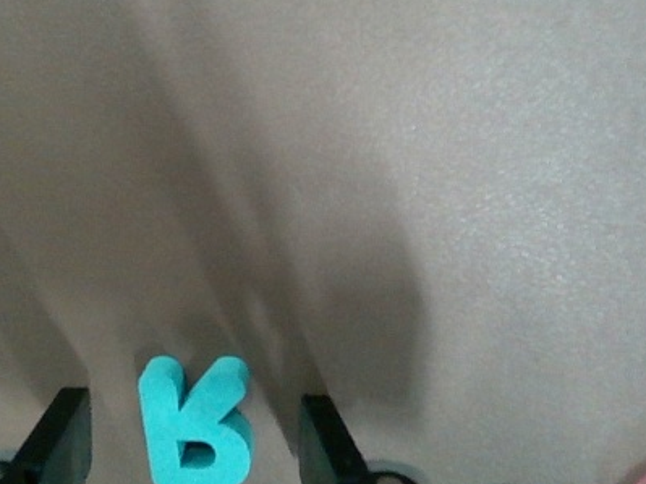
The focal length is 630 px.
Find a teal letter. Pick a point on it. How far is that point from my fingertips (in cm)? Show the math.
Where the fingertips would meet: pixel (195, 441), depth ≈ 16.4 cm
Teal letter: pixel (195, 421), depth ≈ 14.9 cm
Forward = object depth − fingertip depth = 14.9 − 16.4 = -1.5 cm
Right of the fingertips ≈ 0.1 cm
Down from the fingertips ≈ -1.1 cm
Total distance = √(forward² + right² + down²) = √((-1.5)² + 0.1² + (-1.1)²) = 1.9 cm
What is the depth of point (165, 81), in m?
0.13
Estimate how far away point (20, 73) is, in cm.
13.6
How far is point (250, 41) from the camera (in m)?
0.13
